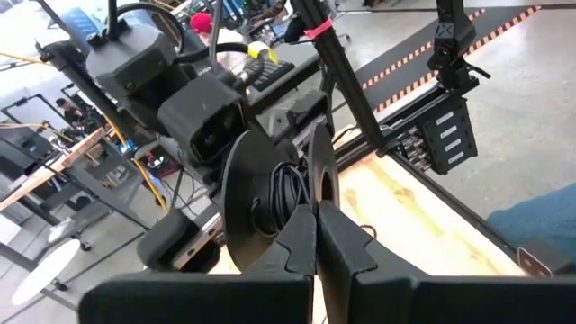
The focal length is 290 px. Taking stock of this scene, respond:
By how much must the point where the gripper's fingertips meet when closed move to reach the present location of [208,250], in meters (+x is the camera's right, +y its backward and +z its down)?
(-0.069, -0.099, 0.043)

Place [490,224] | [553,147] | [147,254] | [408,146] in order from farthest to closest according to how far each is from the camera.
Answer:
1. [553,147]
2. [408,146]
3. [490,224]
4. [147,254]

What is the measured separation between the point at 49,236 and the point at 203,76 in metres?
3.974

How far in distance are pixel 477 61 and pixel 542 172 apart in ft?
4.102

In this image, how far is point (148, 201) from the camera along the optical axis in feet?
11.029

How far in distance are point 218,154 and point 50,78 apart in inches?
210.54

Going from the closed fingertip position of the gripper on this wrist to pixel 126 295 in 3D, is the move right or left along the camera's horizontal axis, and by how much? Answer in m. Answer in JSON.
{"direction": "left", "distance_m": 0.030}

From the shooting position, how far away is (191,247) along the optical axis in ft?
0.652

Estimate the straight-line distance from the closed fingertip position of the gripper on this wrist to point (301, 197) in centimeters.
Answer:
2.2

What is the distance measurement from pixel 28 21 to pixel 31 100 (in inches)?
41.07

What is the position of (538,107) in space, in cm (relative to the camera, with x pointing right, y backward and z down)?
(133.7, -155.2, -30.8)

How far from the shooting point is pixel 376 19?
4.398 m

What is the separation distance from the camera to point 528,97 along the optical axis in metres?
1.640

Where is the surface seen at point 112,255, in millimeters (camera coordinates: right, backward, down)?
(-1828, -2978, 932)

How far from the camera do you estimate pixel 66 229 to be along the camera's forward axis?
2984 millimetres

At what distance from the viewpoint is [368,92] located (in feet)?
8.679

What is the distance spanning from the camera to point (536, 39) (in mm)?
2000

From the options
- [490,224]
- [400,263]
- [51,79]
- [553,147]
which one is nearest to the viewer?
[400,263]

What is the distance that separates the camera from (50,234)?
122.38 inches

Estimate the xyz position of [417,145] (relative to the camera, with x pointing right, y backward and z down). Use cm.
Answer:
(33.5, -76.8, -5.1)

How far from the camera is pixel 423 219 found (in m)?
0.520

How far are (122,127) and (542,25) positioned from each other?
2.772 m

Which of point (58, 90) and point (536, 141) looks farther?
point (58, 90)

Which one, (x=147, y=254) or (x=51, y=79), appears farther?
(x=51, y=79)

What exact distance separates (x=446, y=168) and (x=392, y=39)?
10.212ft

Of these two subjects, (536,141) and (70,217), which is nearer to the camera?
(536,141)

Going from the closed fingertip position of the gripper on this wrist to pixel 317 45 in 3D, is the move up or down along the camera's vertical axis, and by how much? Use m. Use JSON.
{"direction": "up", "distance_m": 0.267}
